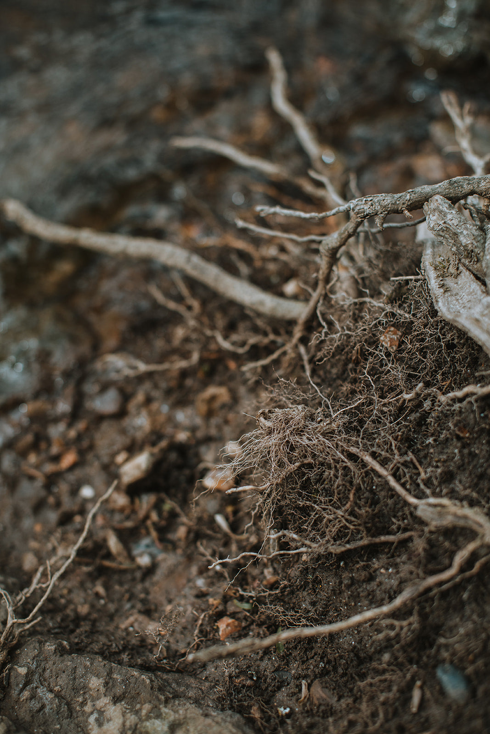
**Question:** Distance of the small branch located at <346, 622> from the lens, in centimeters? No need to be exact. Leave out the unit.
**Answer:** 29

